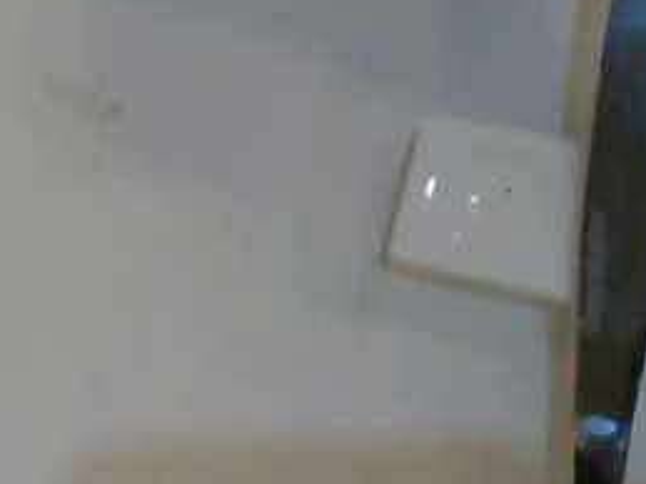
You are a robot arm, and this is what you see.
If I'm looking through this camera, how far away is the point located at (624, 270)? -> approximately 28.9cm
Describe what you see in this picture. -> A blurry view of a pale, slightly smudged surface with a glossy white square piece near its right edge, and a dark area beyond that edge.
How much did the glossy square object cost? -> I can't tell its price from a photo.
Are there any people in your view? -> No, nobody is visible.
